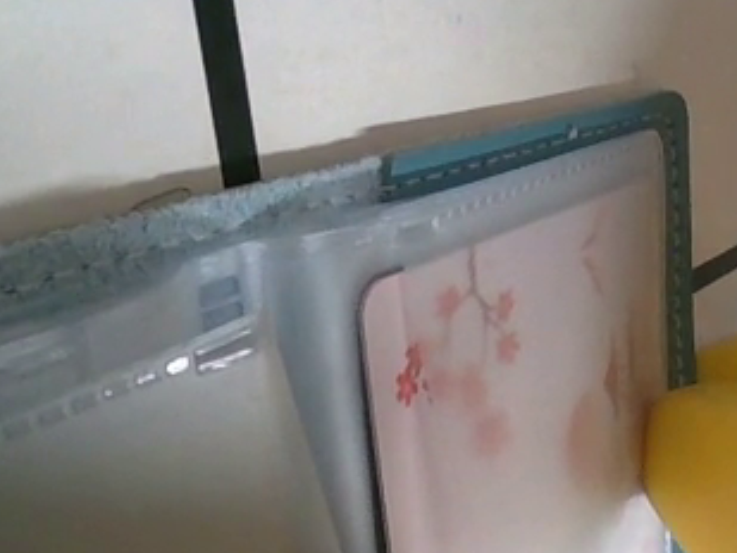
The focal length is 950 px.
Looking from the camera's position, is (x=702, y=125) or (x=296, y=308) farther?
(x=702, y=125)

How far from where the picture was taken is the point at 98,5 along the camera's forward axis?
0.07 m

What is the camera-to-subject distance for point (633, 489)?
0.13 m

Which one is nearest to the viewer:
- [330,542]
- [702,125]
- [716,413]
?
[330,542]

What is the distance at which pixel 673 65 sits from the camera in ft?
0.43

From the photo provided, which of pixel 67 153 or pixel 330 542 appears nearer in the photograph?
pixel 67 153

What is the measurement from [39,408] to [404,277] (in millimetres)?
38

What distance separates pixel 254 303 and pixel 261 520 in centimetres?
2.0

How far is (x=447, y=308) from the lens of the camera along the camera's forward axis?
99 millimetres

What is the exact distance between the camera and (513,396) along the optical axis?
10.8 centimetres

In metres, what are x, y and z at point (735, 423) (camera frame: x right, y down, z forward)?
(0.044, 0.017, 0.109)

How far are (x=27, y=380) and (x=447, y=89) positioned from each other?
2.04 inches

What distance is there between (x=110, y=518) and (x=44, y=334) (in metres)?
0.02

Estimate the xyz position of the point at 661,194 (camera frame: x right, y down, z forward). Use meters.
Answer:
(0.040, -0.011, 0.129)

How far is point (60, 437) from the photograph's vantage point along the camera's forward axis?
2.81 inches

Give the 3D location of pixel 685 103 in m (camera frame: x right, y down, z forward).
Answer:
(0.044, -0.024, 0.131)

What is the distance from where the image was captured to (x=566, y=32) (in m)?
0.11

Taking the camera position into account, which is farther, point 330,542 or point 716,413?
point 716,413

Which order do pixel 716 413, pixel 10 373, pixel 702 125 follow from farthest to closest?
pixel 702 125
pixel 716 413
pixel 10 373

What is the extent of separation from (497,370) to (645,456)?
0.04 meters

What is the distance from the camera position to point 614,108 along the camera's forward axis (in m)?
0.12

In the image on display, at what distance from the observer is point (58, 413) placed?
71 mm
